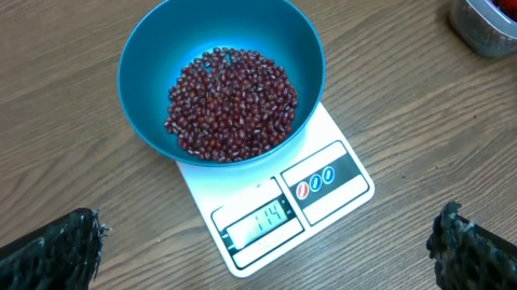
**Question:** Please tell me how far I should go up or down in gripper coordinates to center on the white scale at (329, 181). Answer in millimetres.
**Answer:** 136 mm down.

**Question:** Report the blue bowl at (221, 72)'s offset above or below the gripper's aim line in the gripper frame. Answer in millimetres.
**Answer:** 51 mm down.

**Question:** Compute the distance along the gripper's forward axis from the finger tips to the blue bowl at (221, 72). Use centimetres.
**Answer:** Approx. 25.2 cm.

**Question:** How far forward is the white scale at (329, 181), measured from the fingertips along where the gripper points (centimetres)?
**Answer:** Approx. 19.2 cm.

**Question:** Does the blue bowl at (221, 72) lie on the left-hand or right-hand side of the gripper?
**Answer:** Left.

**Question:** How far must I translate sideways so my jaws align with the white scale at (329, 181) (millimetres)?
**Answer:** 55 mm right.

